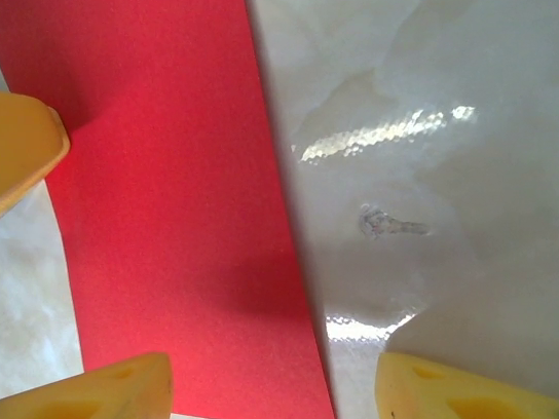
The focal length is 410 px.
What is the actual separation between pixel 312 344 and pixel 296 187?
0.040 metres

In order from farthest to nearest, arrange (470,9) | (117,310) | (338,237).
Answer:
(117,310), (338,237), (470,9)

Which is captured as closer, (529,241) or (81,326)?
(529,241)

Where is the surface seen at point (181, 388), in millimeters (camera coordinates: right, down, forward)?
(-32, 59, 130)

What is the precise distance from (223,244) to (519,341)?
69 millimetres

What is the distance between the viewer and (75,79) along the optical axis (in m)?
0.117

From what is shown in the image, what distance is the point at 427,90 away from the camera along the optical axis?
0.243ft

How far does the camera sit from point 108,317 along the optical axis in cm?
14.0

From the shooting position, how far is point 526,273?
0.073 metres

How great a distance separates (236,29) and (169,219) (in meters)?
0.053

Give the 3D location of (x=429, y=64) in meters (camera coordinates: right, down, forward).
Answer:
(0.027, -0.026, 0.073)

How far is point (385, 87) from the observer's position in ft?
0.254

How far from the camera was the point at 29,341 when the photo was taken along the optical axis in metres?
0.178

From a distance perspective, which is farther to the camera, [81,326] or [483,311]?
[81,326]

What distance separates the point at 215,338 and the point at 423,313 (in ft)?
0.199

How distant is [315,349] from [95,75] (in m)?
0.096

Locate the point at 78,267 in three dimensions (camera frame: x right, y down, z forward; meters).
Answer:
(-0.071, 0.021, 0.141)

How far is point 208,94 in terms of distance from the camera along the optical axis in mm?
97

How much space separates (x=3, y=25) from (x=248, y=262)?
110mm

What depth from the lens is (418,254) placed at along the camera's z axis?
0.082 meters

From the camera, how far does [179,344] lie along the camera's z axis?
0.125 meters

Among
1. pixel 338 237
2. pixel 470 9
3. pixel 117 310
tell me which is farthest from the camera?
pixel 117 310

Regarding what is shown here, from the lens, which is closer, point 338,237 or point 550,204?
point 550,204
